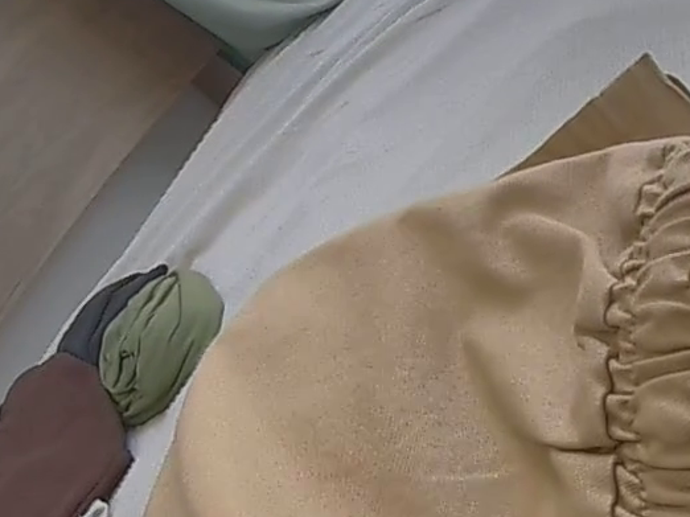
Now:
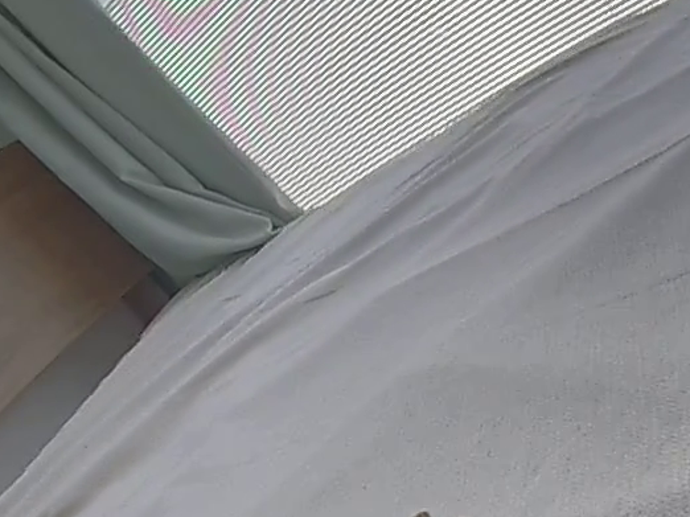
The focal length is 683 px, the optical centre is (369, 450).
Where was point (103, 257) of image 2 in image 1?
[170, 41]
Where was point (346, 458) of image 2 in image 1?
[510, 104]
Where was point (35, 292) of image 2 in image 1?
[108, 82]
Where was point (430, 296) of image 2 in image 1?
out of view
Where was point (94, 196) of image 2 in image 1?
out of view
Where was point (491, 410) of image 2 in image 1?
[655, 33]
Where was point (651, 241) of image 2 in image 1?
out of view
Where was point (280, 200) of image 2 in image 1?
out of view
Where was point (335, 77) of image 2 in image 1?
out of view
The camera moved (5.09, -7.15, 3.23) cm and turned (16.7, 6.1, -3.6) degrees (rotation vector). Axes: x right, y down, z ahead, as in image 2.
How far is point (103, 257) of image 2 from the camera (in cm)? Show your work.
Match in image 1: (170, 41)
Lens distortion: too large to triangulate
Estimated depth ≈ 129.6 cm
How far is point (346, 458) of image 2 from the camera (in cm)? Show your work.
Match in image 1: (510, 104)
Lens distortion: too large to triangulate
Estimated depth ≈ 31.4 cm
